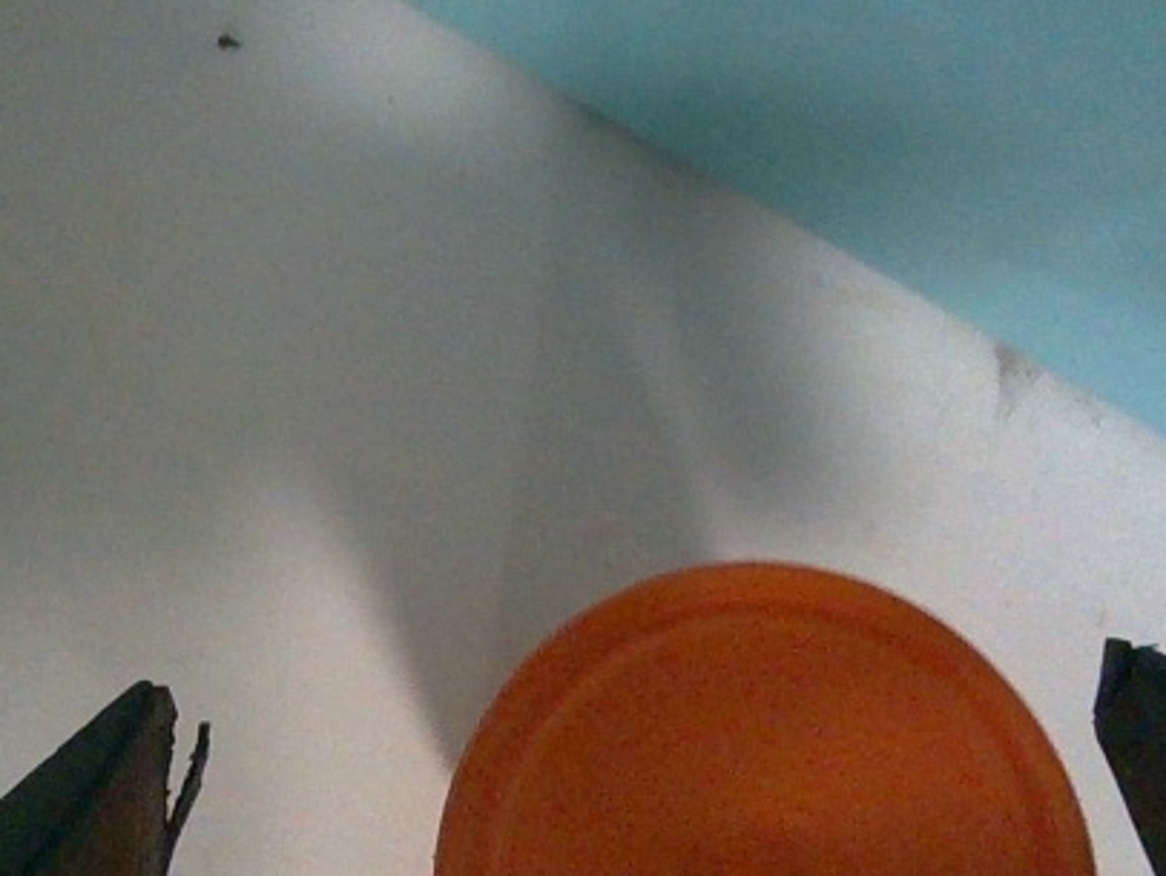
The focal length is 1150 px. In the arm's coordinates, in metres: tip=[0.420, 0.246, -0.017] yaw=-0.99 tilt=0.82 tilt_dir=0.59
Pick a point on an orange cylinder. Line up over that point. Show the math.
Orange cylinder: at (768, 840)
Where the gripper would land: (587, 692)
Error right in the image ≈ 0.012 m
Error up in the image ≈ -0.011 m
Image right, in the arm's axes = (cos(yaw), sin(yaw)) = (cos(-0.99), sin(-0.99)) = (0.549, -0.836)
Image up, in the arm's axes = (-sin(yaw), cos(yaw)) = (0.836, 0.549)
Move = error right * image right + error up * image up = 0.012 * (0.549, -0.836) + (-0.011) * (0.836, 0.549) = (-0.003, -0.016) m
New position = tip + move = (0.420, 0.246) + (-0.003, -0.016) = (0.417, 0.230) m
Distance to move = sqrt((-0.003)^2 + (-0.016)^2) = 0.016 m
Lined up before the move (within 0.02 m)? 0.016 < 0.02, so yes
